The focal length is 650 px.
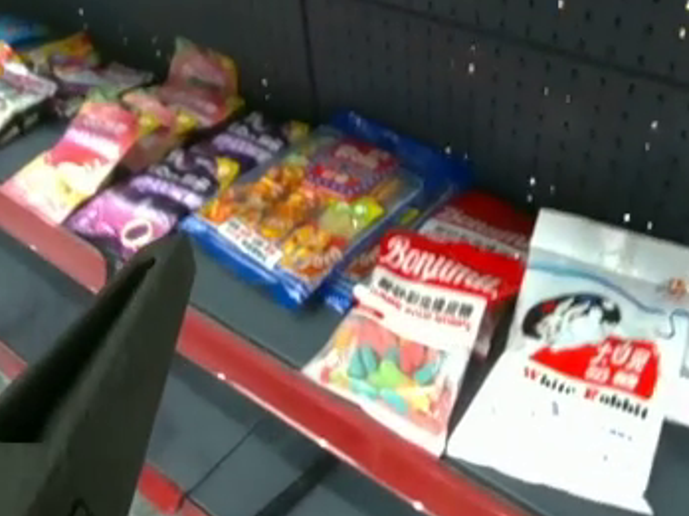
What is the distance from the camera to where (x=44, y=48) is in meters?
0.975

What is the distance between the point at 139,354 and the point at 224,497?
0.840 meters

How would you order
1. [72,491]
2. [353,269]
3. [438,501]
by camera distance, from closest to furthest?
[72,491]
[438,501]
[353,269]

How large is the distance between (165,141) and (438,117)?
0.312 m

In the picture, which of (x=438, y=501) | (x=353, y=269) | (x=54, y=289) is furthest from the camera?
(x=54, y=289)

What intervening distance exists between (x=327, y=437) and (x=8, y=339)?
818 mm

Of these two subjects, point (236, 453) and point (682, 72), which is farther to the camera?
point (236, 453)

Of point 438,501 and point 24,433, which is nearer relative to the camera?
point 24,433

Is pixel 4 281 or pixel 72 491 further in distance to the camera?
pixel 4 281

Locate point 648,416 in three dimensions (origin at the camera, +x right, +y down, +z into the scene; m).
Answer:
(0.209, 0.109, 0.430)

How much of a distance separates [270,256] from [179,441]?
0.476 meters

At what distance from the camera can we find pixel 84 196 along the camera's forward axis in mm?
697

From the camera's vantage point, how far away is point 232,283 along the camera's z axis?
0.593m

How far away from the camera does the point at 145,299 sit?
0.342 feet

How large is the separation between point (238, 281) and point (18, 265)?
799 millimetres

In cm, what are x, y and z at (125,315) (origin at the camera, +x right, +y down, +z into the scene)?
(-3.3, 0.9, 10.1)

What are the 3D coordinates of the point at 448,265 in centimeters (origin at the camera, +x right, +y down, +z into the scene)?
(8.6, 0.7, 52.8)

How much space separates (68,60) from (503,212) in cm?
67.1

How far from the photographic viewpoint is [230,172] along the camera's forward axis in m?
0.693

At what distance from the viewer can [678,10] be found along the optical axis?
1.512 ft

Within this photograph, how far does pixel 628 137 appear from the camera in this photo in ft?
1.776

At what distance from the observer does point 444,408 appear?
465mm

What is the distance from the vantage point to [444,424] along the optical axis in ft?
1.513
